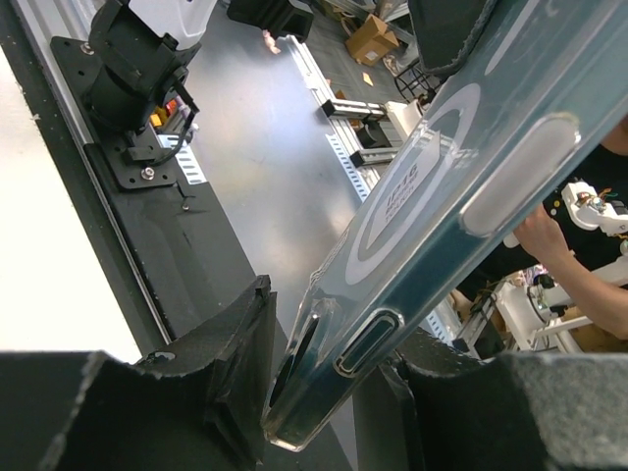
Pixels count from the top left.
Is it the spot at (98, 148) or the spot at (379, 136) that's farther from the camera? Answer in JSON.
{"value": "spot at (379, 136)"}

Along the camera's viewing axis, how much farther is the spot at (151, 79) than the spot at (55, 307)? Answer in metres. Answer in JSON.
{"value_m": 0.048}

Is the spot at (364, 57) further back in the scene than the spot at (521, 280)? Answer in JSON.
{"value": true}

From the camera's point of view, is the spot at (16, 102) more than 0.5 meters away? Answer in JSON.
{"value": false}

